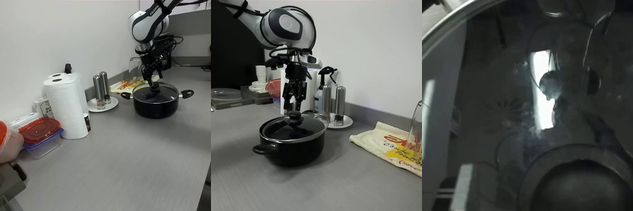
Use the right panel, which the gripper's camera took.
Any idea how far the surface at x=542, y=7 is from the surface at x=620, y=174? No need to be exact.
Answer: 10 centimeters
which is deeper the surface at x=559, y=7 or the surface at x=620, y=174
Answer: the surface at x=559, y=7
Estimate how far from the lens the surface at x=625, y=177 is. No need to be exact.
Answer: 18 centimeters
